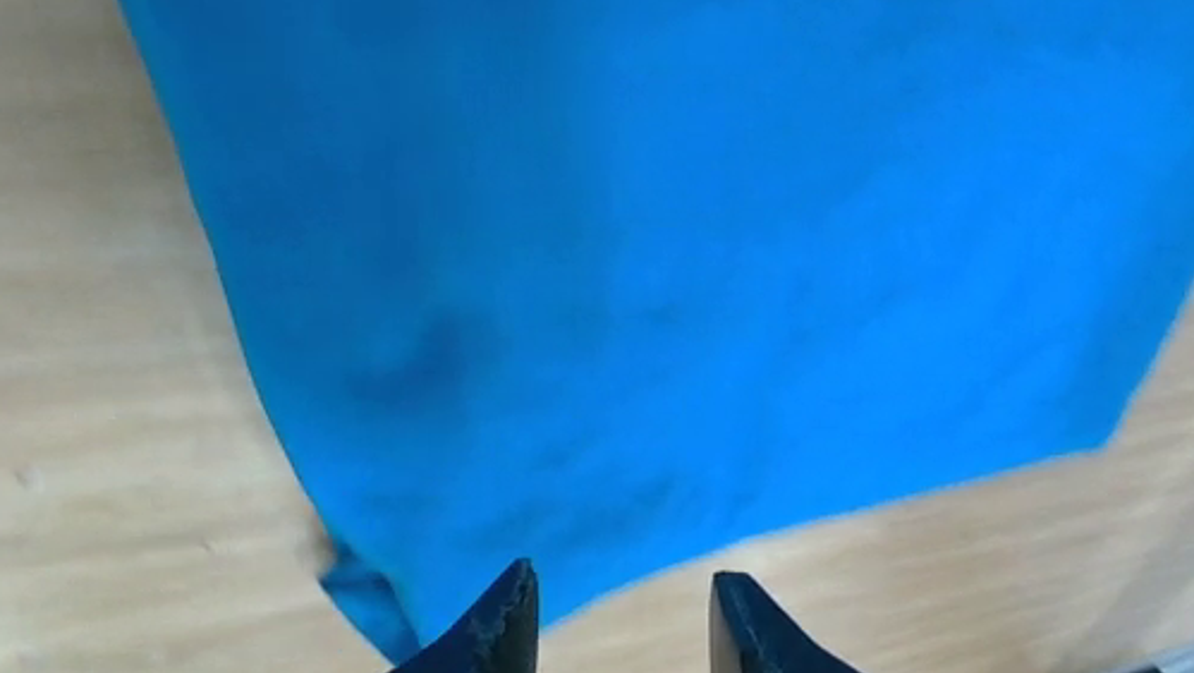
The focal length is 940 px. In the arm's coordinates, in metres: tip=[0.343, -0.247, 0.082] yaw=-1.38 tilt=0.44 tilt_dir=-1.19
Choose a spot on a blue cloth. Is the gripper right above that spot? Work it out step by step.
Blue cloth: pixel (656, 223)
Going straight down, the gripper lands at: (525, 398)
Offset right in the picture ≈ 0.028 m
Offset up in the picture ≈ 0.029 m
Picture right, in the arm's axes = (cos(yaw), sin(yaw)) = (cos(-1.38), sin(-1.38)) = (0.190, -0.982)
Picture up, in the arm's axes = (-sin(yaw), cos(yaw)) = (0.982, 0.190)
Move = offset right × picture right + offset up × picture up = 0.028 × (0.190, -0.982) + 0.029 × (0.982, 0.190) = (0.034, -0.022) m
New position = tip + move = (0.343, -0.247) + (0.034, -0.022) = (0.377, -0.269) m
Distance to move = √(0.034² + (-0.022)²) = 0.040 m
Lined up (within 0.02 m)? 0.040 ≥ 0.02, so no
